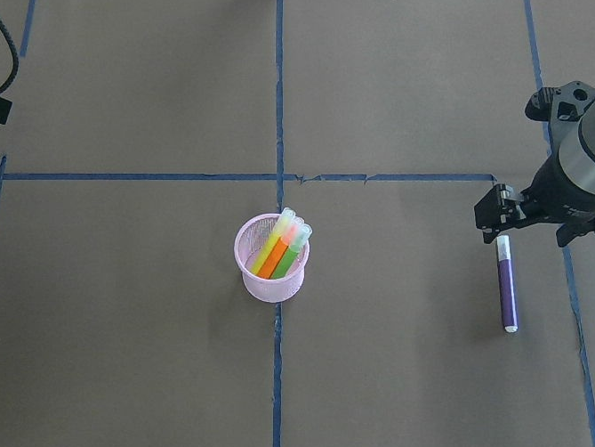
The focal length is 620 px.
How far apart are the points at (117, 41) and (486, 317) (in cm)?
69.4
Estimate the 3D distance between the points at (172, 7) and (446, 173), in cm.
51.3
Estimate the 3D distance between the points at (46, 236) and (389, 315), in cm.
48.2
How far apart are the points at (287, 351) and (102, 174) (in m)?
0.371
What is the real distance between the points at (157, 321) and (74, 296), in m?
0.118
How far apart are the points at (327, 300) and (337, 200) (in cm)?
15.0
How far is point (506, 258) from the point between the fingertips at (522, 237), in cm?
9.6
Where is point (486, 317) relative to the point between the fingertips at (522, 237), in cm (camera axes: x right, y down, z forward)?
-2.3, 10.5, 7.0
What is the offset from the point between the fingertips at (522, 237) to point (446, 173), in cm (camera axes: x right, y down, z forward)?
-5.6, -9.6, 14.4
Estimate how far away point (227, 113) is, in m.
0.934
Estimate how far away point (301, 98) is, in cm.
94.6
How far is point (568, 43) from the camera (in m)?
0.983
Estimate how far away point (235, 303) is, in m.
0.830
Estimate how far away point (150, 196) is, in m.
0.890
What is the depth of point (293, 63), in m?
0.972
